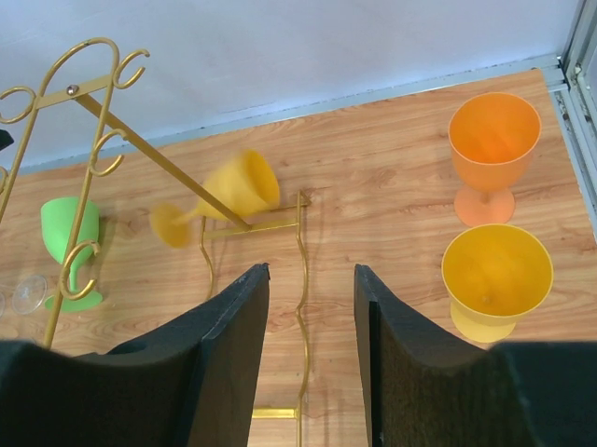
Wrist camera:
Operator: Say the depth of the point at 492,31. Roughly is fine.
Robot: 55 cm
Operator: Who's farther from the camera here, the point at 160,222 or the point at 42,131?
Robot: The point at 42,131
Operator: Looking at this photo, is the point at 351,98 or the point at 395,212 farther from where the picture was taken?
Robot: The point at 351,98
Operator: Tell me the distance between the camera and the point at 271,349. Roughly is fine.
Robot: 53 cm
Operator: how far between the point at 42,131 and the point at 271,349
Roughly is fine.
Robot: 61 cm
